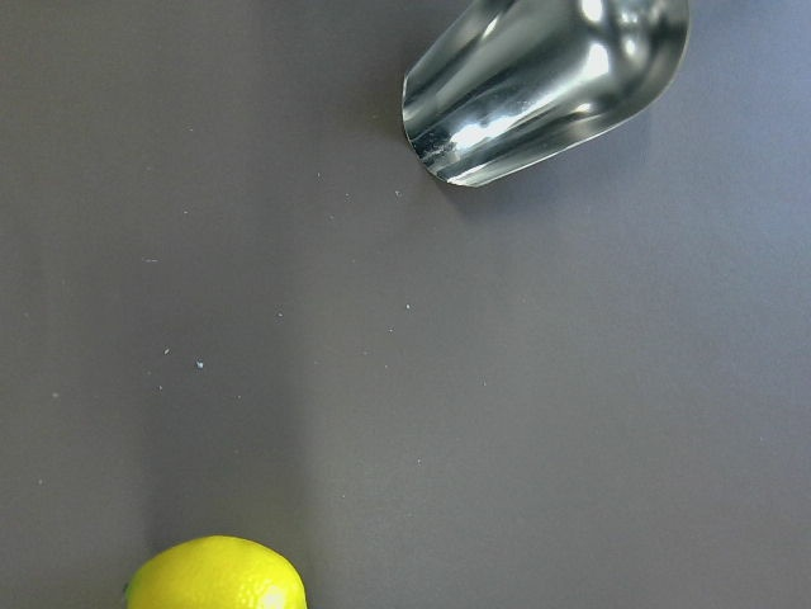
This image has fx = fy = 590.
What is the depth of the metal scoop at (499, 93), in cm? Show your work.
Physical size ≈ 13.1 cm
Edges: (403, 93), (660, 93)
Size in pixels = 660 - 403 = 257 px
Depth = focal length * physical size / size in pixels = 590 * 13.1 / 257 = 30.1 cm
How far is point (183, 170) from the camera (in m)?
0.319
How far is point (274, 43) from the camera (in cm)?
31.8
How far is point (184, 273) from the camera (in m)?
0.321
